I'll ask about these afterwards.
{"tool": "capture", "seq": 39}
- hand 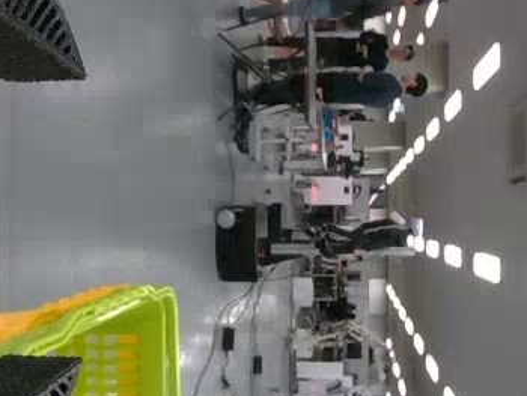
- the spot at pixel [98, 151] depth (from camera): 2.58 m
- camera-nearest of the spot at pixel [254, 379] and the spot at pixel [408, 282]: the spot at pixel [254, 379]
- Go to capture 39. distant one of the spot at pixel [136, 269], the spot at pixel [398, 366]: the spot at pixel [398, 366]
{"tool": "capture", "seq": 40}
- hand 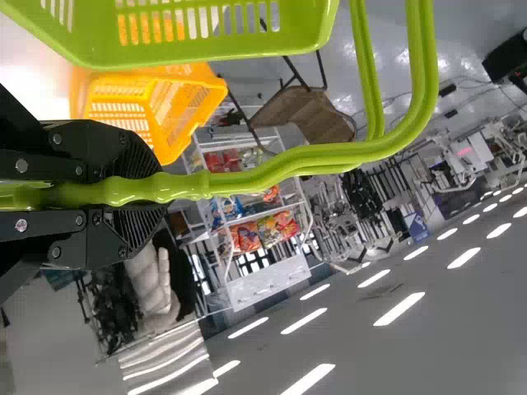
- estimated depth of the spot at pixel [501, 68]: 3.47 m
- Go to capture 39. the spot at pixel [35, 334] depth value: 0.31 m
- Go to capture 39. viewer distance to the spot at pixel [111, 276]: 2.67 m
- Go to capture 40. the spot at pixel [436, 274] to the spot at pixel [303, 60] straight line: 5.50 m
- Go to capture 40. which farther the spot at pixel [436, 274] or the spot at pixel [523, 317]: the spot at pixel [436, 274]
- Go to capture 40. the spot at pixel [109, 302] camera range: 3.25 m
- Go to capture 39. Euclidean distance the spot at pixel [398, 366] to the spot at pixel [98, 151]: 7.28 m
